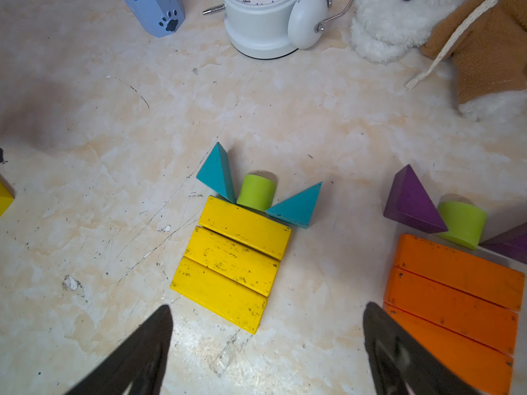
real length of the yellow block seen at <226, 298>? Roughly is fine.
=> The true length of the yellow block seen at <226, 298>, not its pixel size, is 9 cm.
Measure longest side of the yellow bar seen at <235, 261>. Roughly is fine.
=> The physical length of the yellow bar seen at <235, 261> comes to roughly 9 cm.
How much distance separates the camera from the yellow bar seen at <235, 261>? Roughly is fine.
=> Looking through the camera, the yellow bar seen at <235, 261> is about 21 cm away.
